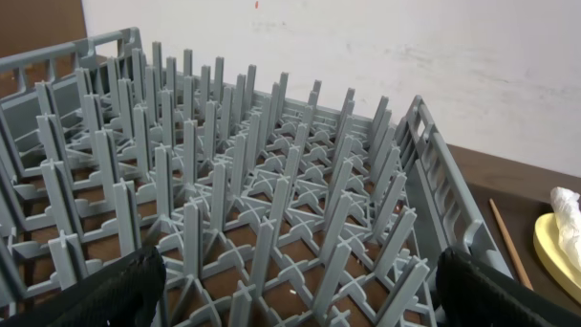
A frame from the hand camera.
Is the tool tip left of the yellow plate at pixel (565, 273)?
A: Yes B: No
A
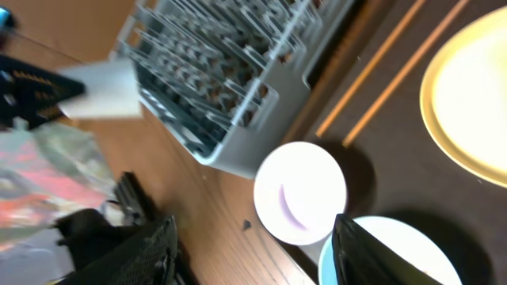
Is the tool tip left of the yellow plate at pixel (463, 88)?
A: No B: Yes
B
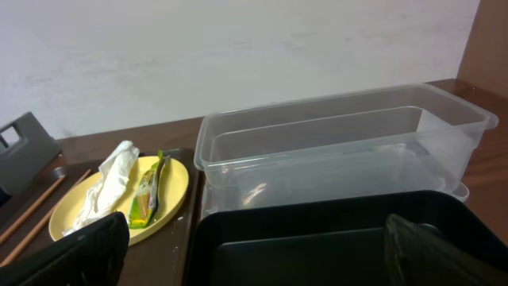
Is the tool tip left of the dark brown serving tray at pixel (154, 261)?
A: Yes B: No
B
